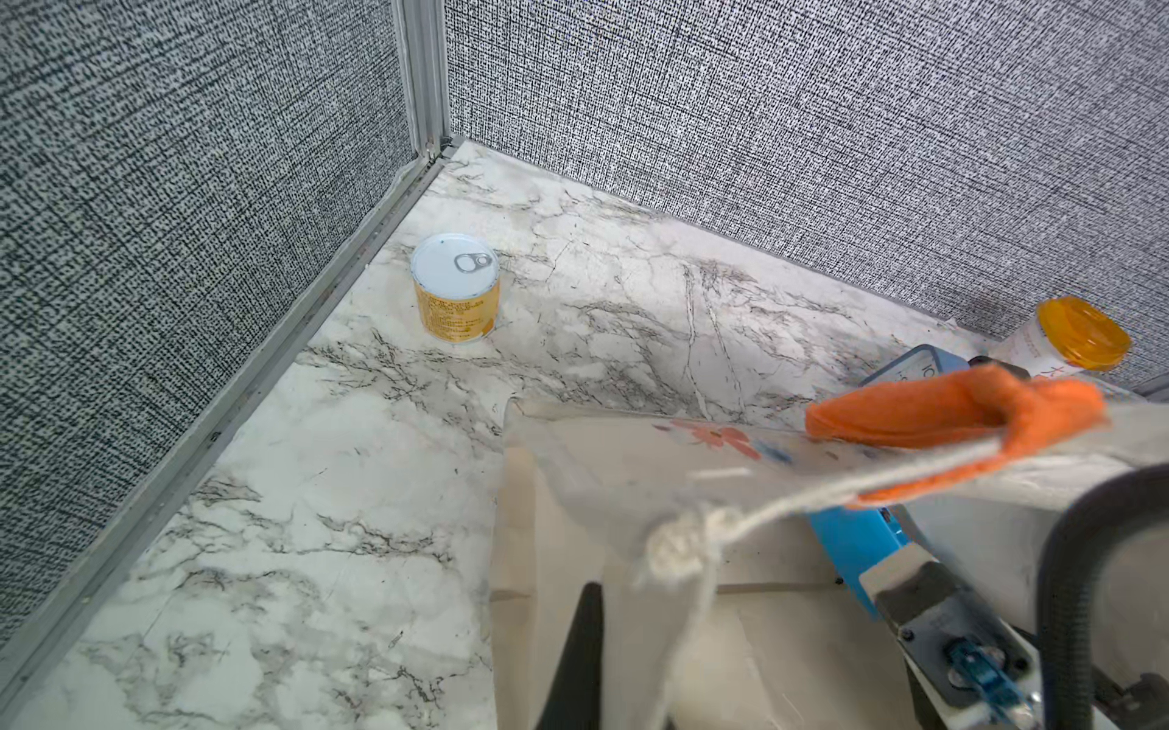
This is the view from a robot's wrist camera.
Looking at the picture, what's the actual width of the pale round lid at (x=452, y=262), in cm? 7.4 cm
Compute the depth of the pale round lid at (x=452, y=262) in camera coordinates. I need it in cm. 36.1 cm
